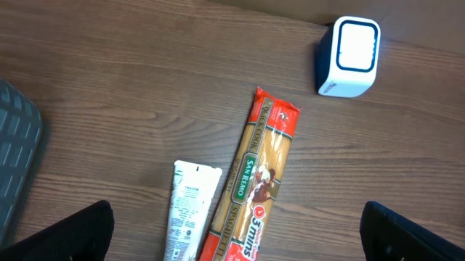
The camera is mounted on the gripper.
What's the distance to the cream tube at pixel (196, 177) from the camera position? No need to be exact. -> About 37 cm.
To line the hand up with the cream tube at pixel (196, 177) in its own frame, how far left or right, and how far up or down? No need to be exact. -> Move the gripper 6 cm left and 16 cm down.
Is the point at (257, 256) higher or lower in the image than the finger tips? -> The point at (257, 256) is lower in the image.
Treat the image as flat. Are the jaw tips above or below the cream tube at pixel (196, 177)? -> The jaw tips appear below the cream tube at pixel (196, 177) in the image.
